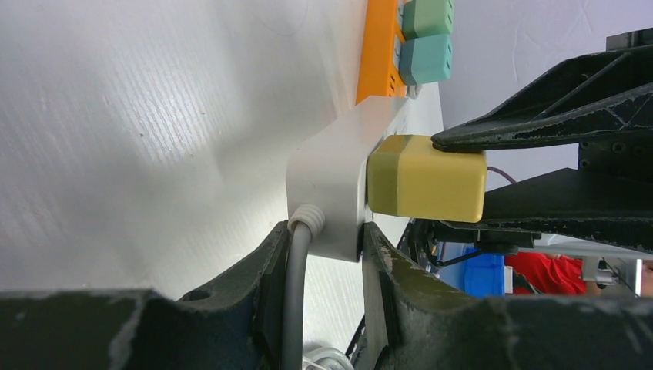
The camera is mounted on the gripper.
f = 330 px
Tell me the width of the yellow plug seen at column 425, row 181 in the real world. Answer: Roughly 4 centimeters
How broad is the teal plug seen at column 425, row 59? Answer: Roughly 5 centimeters
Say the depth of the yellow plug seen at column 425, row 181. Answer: Roughly 13 centimeters
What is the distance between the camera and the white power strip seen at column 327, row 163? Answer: Roughly 13 centimeters
